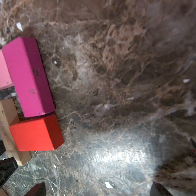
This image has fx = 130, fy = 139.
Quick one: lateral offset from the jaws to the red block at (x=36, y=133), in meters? That's 0.058 meters to the left.
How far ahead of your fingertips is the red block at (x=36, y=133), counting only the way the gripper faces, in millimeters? The red block at (x=36, y=133) is 43 millimeters ahead.
